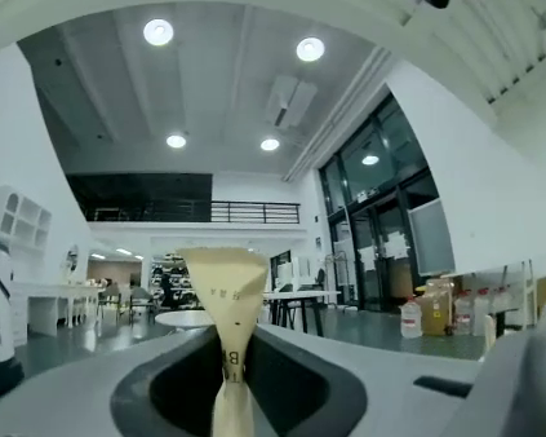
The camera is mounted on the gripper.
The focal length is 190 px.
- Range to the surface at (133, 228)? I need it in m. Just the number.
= 5.22
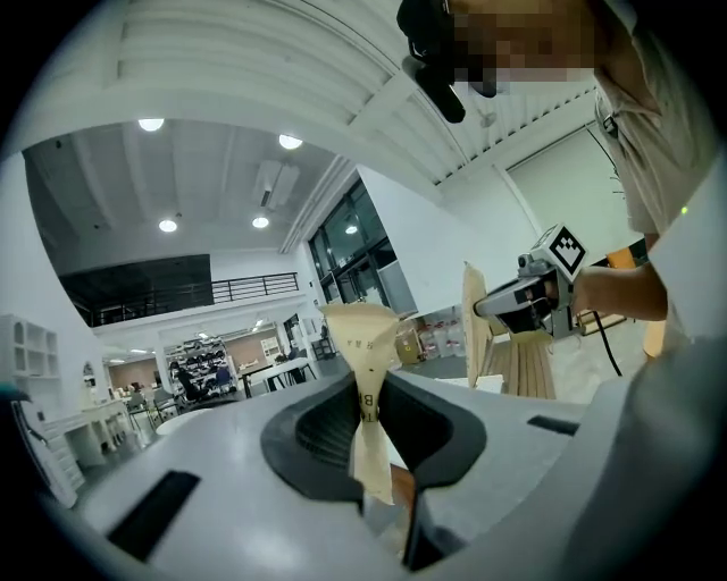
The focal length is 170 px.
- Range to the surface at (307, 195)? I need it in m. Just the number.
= 5.56
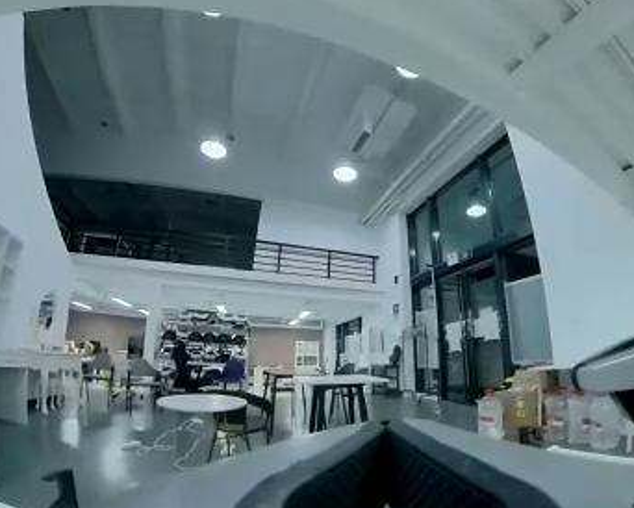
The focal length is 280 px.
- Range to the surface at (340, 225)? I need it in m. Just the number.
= 7.93
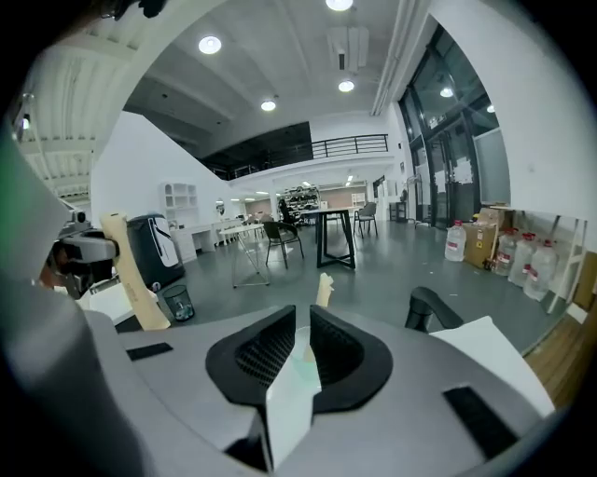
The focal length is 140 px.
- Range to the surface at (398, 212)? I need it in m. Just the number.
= 4.73
